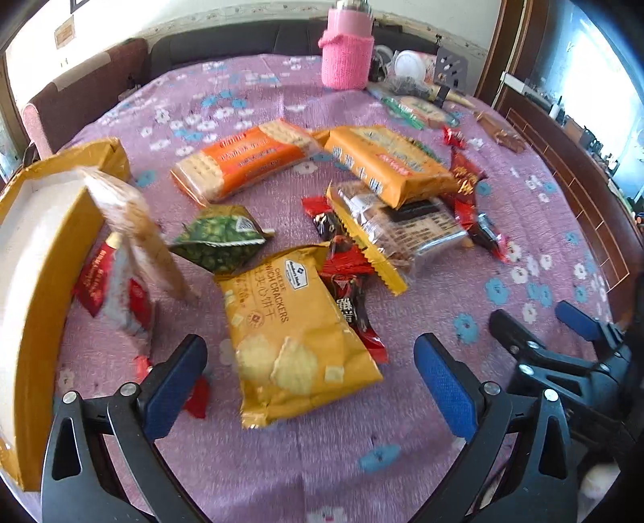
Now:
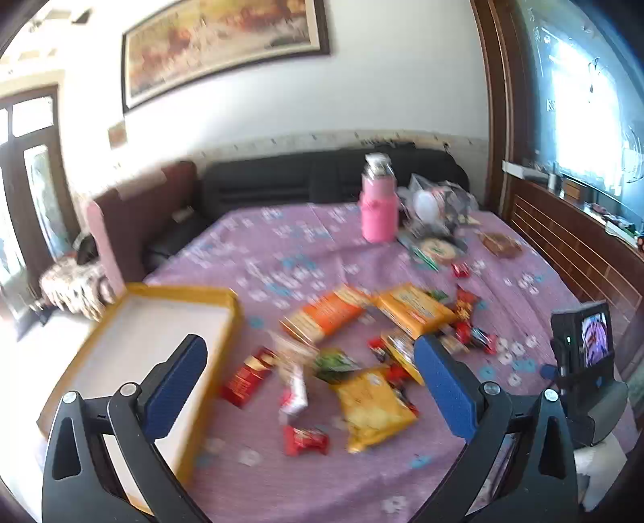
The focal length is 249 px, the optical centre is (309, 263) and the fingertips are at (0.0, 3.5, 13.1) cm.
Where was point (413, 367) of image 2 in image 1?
[384, 258]
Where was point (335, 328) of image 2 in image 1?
[246, 175]
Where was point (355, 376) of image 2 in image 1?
[260, 260]
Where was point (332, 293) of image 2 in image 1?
[256, 128]
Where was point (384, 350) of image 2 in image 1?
[330, 216]
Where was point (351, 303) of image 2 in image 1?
[283, 141]
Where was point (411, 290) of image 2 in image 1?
[383, 131]
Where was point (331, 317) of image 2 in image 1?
[243, 158]
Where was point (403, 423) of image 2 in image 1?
[351, 385]
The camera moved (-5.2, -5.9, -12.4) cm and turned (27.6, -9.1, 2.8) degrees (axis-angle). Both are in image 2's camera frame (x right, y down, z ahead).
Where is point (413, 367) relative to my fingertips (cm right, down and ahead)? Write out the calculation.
Same point in image 1: (384, 258)
Lens distortion: too large to triangulate
Estimated depth ~ 23.0 cm
Right of the camera ~ 11.0 cm
Down from the camera ~ 11.0 cm
Offset = (right, down, depth) - fingertips = (11.0, 11.0, 23.0) - (0.0, 3.5, 13.1) = (11.0, 7.5, 9.9) cm
Between the fingers? no
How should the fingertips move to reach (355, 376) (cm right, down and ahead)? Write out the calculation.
Same point in image 1: (260, 260)
Lens distortion: too large to triangulate
Estimated depth ~ 23.4 cm
Right of the camera ~ 4.7 cm
Down from the camera ~ 11.6 cm
Offset = (right, down, depth) - fingertips = (4.7, 11.6, 23.4) - (0.0, 3.5, 13.1) = (4.7, 8.1, 10.3) cm
Between the fingers? no
